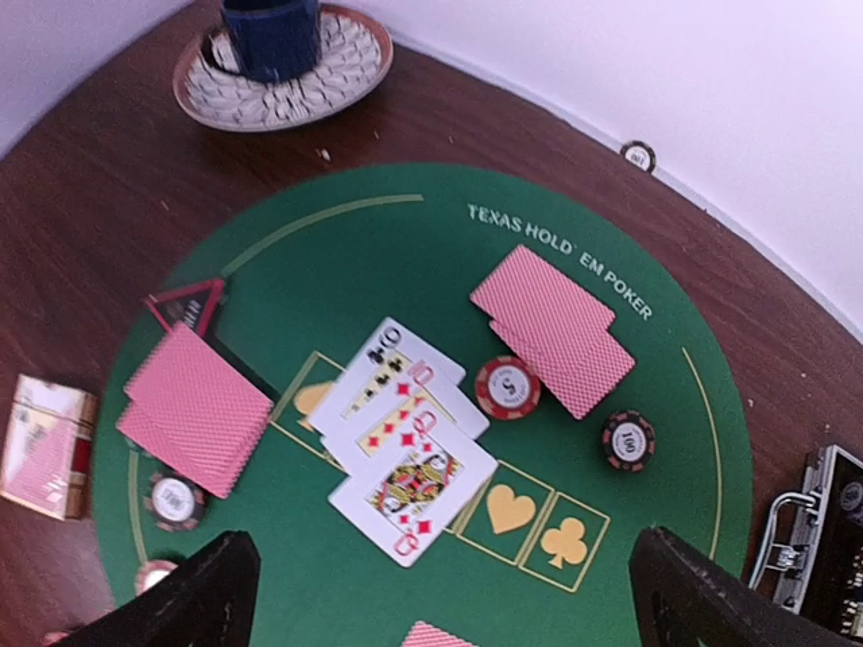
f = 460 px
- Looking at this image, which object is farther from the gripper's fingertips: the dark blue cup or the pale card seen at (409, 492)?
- the dark blue cup
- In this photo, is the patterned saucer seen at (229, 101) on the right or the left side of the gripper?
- left
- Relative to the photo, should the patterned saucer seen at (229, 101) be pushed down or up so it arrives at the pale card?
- down
